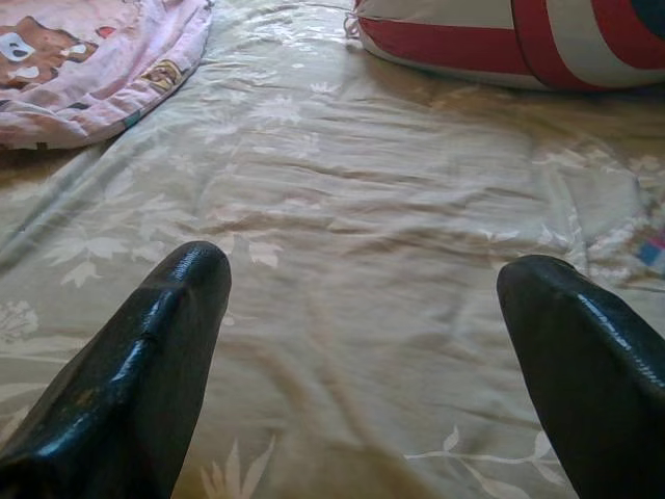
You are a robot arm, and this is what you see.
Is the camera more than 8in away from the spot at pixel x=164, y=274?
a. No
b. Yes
a
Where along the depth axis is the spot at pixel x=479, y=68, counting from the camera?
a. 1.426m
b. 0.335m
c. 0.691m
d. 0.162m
c
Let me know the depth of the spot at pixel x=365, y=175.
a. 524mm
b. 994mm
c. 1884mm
a
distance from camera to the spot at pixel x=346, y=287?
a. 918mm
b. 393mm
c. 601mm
b
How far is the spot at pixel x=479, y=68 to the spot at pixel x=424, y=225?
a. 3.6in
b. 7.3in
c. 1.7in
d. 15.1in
d
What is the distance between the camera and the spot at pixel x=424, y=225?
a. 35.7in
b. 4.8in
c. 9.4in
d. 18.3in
d
